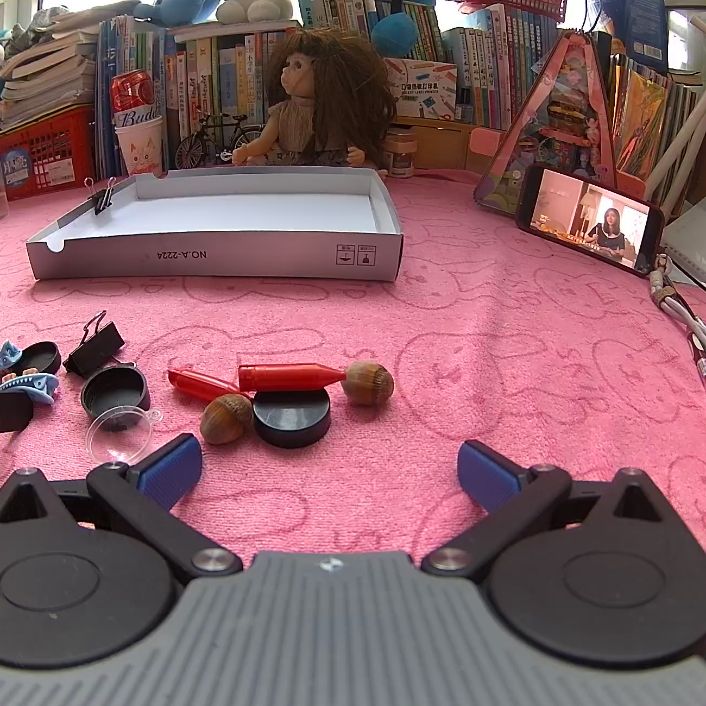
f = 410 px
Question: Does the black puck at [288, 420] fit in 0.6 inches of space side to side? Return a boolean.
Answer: false

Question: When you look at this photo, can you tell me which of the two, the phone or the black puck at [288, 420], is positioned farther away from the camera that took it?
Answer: the phone

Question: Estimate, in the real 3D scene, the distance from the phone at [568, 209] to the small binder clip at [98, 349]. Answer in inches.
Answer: 17.5 inches

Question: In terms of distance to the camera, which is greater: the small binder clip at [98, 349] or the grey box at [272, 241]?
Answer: the grey box

